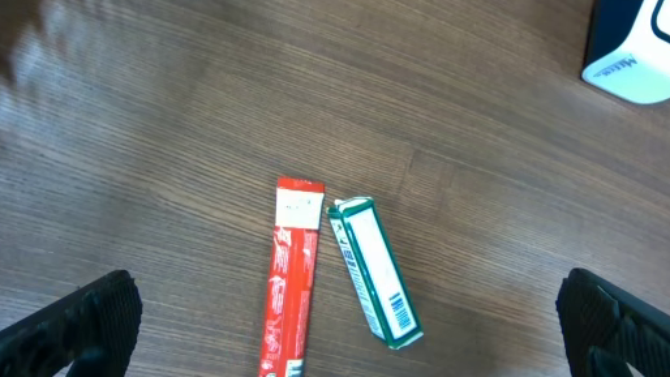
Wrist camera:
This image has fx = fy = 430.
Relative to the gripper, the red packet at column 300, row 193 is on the left.
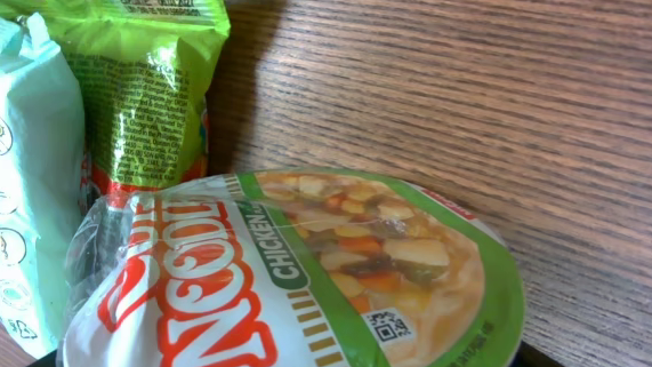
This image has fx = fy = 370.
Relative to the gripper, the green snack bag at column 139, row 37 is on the left.
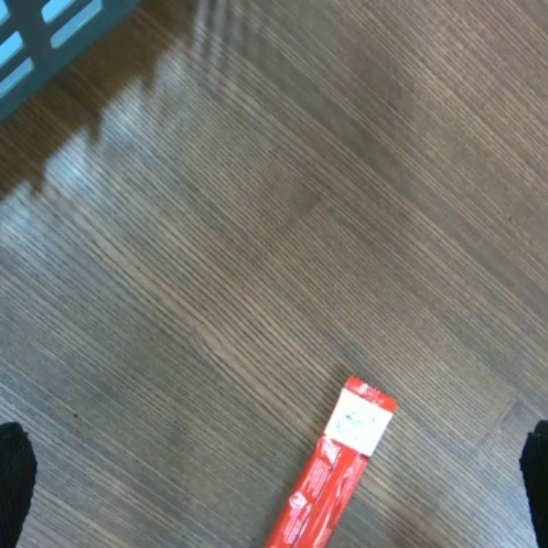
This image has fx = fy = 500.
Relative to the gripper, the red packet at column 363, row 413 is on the right.
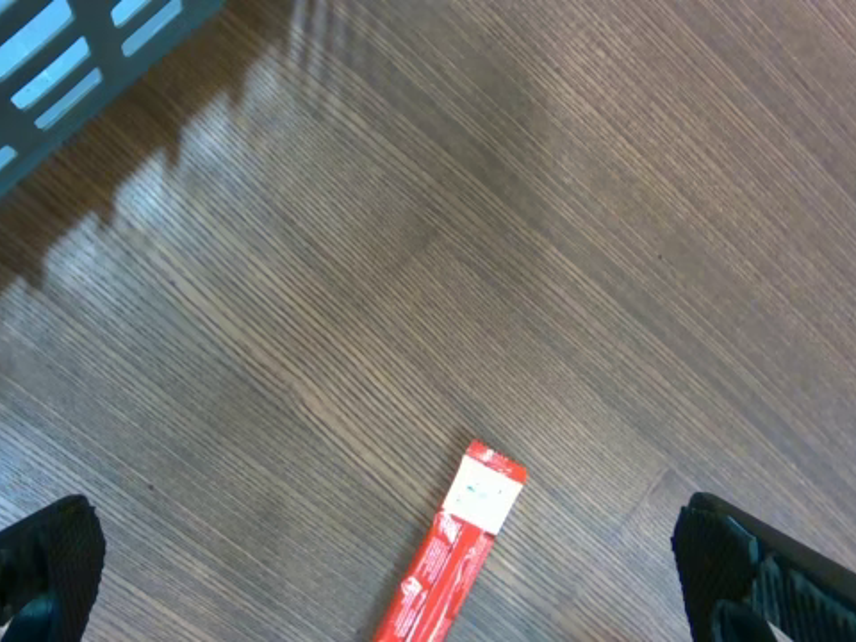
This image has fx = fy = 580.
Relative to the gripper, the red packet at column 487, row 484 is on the right.
